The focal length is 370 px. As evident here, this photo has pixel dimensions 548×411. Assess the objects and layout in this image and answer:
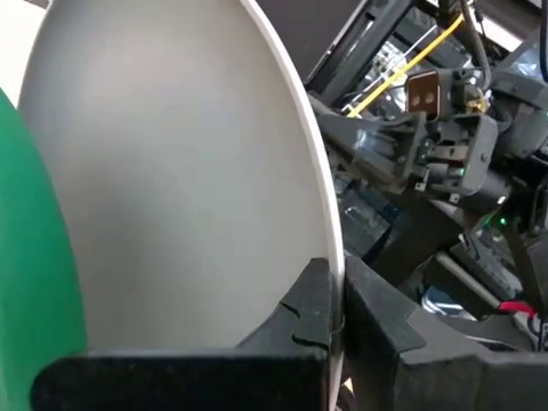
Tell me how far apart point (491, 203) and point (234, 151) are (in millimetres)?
313

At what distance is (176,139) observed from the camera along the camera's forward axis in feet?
0.469

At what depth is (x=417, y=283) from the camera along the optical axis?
762 mm

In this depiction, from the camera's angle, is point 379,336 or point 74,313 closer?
point 379,336

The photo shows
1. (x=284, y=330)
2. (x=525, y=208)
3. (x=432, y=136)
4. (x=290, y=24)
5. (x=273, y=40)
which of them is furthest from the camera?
(x=290, y=24)

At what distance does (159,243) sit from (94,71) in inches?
3.16

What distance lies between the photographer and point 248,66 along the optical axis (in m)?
0.116

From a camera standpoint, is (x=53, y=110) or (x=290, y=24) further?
(x=290, y=24)

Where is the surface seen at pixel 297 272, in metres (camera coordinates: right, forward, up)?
(0.007, 0.115, -0.021)

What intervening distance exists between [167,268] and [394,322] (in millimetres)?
111

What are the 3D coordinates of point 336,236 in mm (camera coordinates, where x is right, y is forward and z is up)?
(16, 94, -8)

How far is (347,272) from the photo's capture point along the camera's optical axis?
91 mm

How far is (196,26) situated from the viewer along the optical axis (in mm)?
126

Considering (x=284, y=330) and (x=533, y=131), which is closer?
(x=284, y=330)

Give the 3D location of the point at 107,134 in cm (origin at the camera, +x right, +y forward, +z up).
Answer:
(-7.3, 16.5, 3.1)

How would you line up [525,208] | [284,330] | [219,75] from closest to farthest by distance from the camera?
[284,330], [219,75], [525,208]

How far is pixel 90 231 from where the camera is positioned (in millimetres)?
176

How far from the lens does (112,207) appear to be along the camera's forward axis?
0.170 meters

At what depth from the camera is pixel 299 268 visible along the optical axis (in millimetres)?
115

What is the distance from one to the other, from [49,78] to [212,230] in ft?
0.364

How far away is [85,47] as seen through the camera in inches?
6.41

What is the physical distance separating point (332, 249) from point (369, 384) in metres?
0.034

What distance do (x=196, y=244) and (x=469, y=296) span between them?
0.695 m
